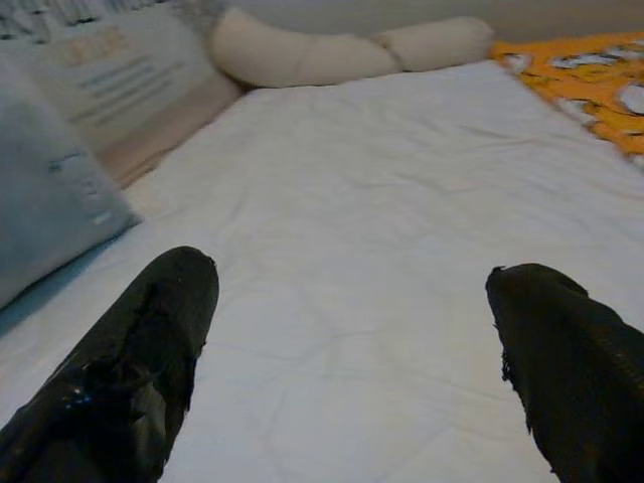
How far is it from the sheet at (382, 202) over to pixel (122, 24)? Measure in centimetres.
about 66.4 centimetres

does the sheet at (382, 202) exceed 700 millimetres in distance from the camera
no

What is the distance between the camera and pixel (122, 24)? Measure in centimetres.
about 79.7 centimetres

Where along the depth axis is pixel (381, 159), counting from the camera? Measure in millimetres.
about 641 millimetres

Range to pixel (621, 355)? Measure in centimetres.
about 6.3 centimetres

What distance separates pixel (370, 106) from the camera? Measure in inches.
about 34.8 inches

